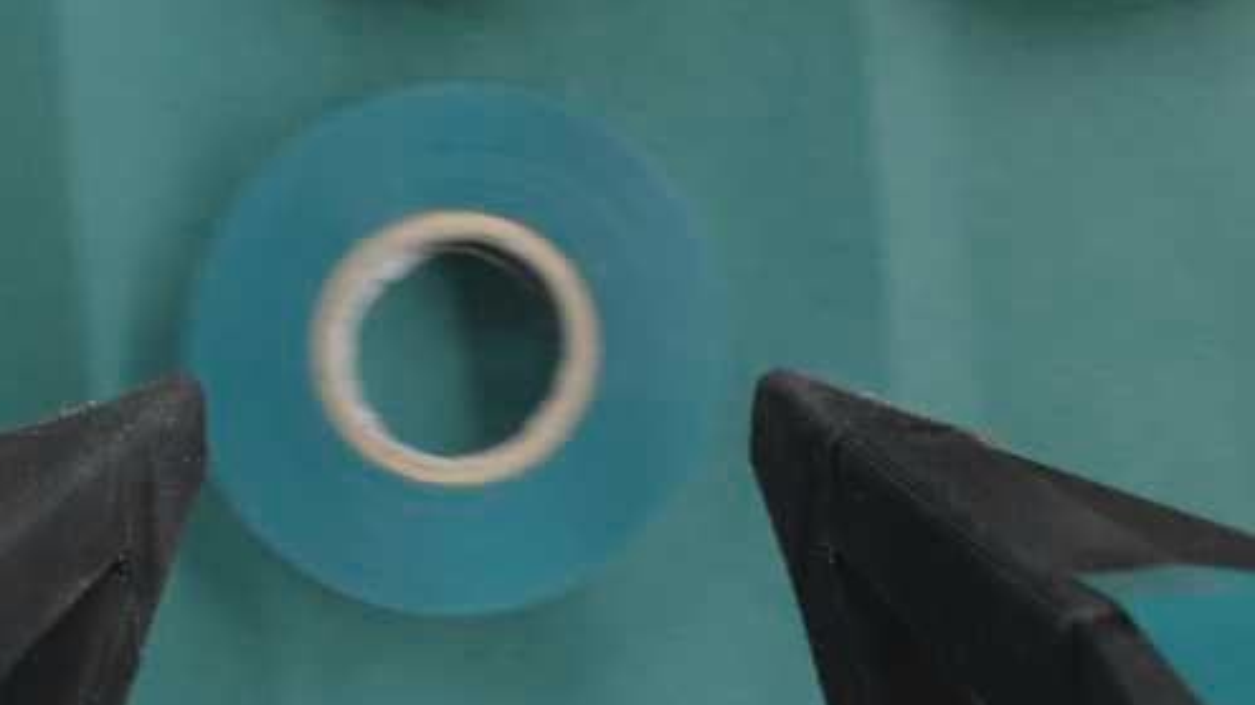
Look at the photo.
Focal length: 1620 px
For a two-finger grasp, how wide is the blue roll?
Just about 2.7 inches.
